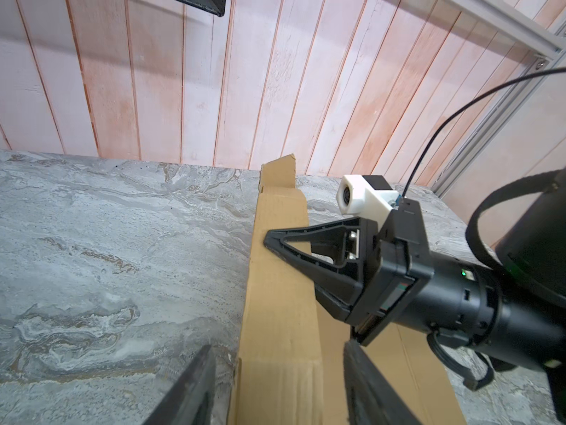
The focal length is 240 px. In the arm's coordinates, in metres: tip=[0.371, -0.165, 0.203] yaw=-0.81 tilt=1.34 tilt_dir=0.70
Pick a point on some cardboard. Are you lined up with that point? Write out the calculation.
Cardboard: at (289, 377)
Where the gripper would land, going straight down: (251, 398)
Gap right in the picture ≈ 0.018 m
Gap up in the picture ≈ 0.009 m
Picture right, in the arm's axes = (cos(yaw), sin(yaw)) = (cos(-0.81), sin(-0.81)) = (0.689, -0.724)
Picture up, in the arm's axes = (-sin(yaw), cos(yaw)) = (0.724, 0.689)
Move = gap right · picture right + gap up · picture up = 0.018 · (0.689, -0.724) + 0.009 · (0.724, 0.689) = (0.019, -0.007) m
New position = tip + move = (0.371, -0.165) + (0.019, -0.007) = (0.390, -0.172) m
Distance to move = √(0.019² + (-0.007)²) = 0.02025 m
Lined up (within 0.02 m)? 0.02025 ≥ 0.02, so no
